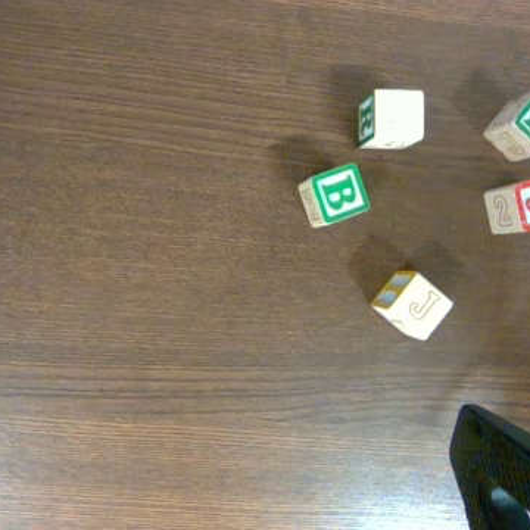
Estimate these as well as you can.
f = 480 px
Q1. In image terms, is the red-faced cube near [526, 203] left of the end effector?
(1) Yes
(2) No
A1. (2) No

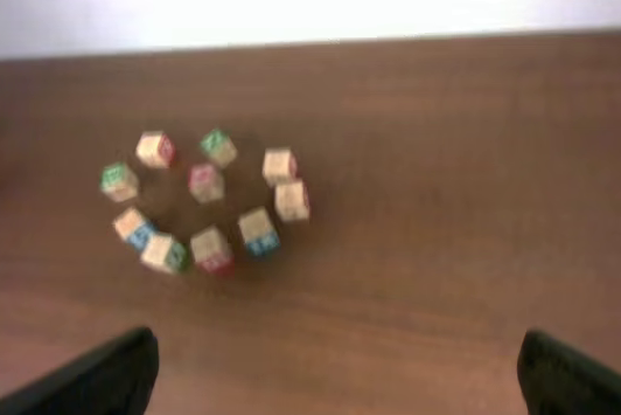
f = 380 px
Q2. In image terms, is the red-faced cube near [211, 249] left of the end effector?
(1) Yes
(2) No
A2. (1) Yes

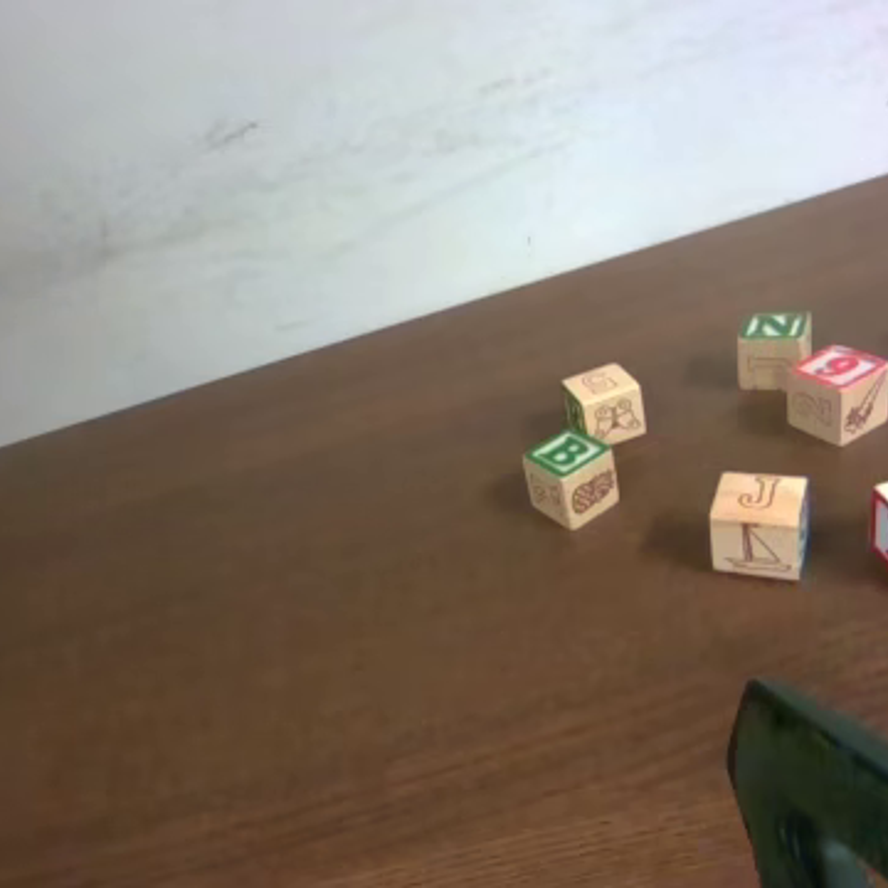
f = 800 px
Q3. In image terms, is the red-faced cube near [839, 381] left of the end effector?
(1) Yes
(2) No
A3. (2) No

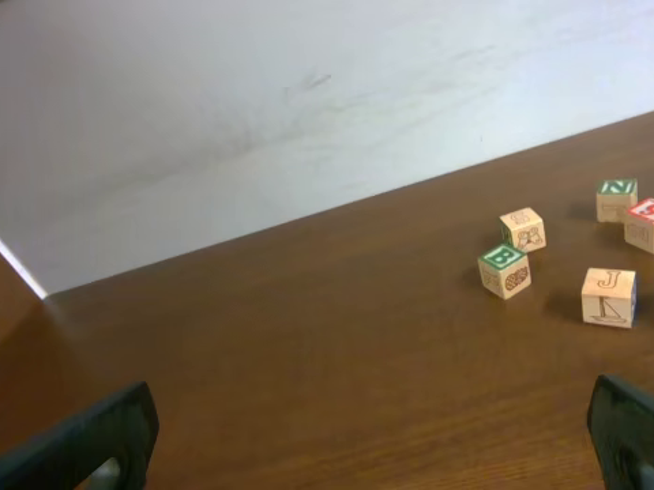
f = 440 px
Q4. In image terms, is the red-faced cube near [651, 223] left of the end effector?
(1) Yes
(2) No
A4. (2) No

